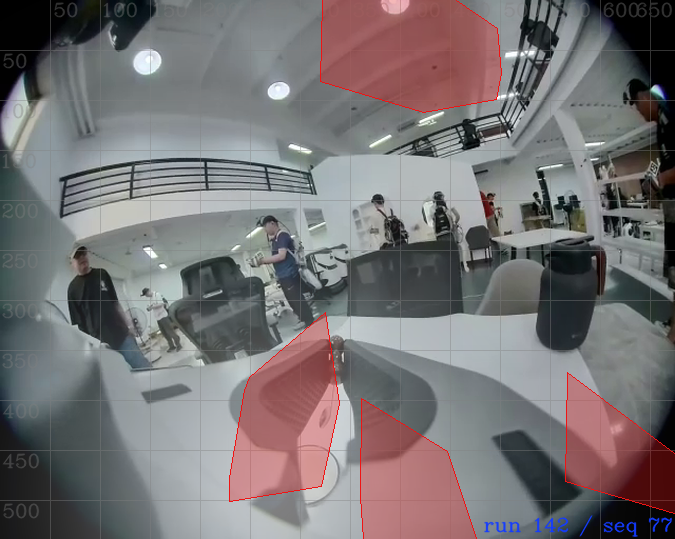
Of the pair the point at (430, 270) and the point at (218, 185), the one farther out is the point at (218, 185).
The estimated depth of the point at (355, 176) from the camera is 11.7 ft.
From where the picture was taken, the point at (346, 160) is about 11.9 ft away.
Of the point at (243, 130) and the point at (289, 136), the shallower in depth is the point at (243, 130).
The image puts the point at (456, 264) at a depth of 1.5 ft.
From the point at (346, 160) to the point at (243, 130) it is 9.7 ft.
